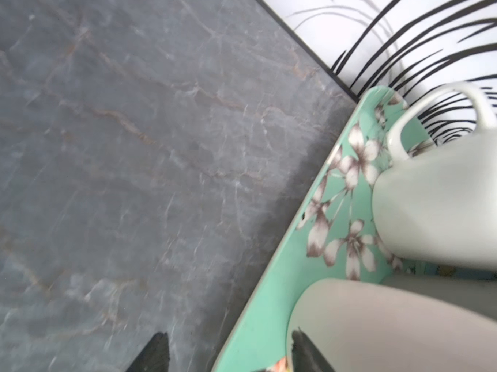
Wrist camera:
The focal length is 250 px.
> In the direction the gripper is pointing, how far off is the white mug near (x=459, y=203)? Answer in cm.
6.7
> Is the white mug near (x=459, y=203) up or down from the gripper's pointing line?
up
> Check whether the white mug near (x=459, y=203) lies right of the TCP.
Yes.
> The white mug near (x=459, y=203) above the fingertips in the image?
Yes.
